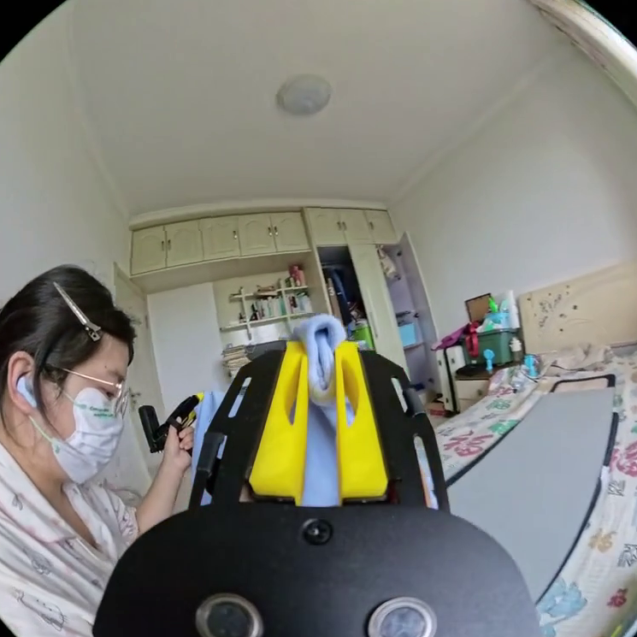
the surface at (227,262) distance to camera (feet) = 11.1
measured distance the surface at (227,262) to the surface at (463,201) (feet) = 11.3
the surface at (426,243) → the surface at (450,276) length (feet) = 2.3
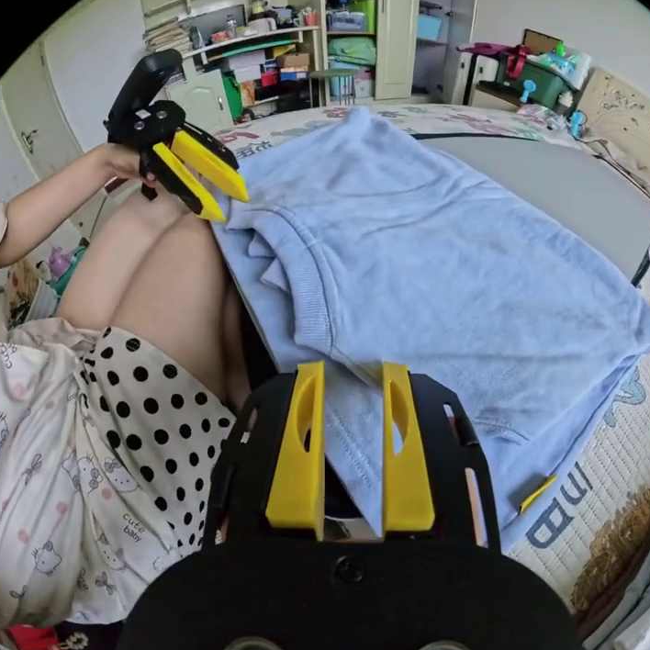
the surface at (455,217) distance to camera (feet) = 1.0
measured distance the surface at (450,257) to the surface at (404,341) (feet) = 0.4
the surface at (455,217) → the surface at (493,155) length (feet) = 1.4
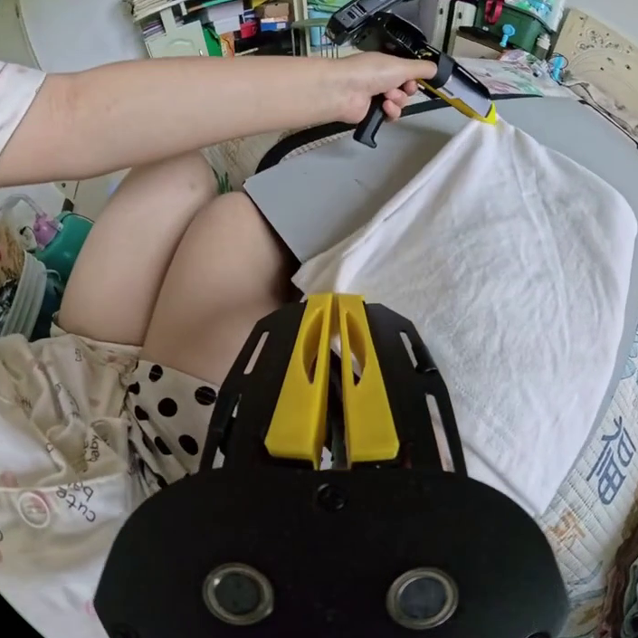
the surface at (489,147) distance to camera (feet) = 0.8
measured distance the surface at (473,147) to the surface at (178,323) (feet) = 1.4
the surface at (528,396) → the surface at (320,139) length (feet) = 1.3
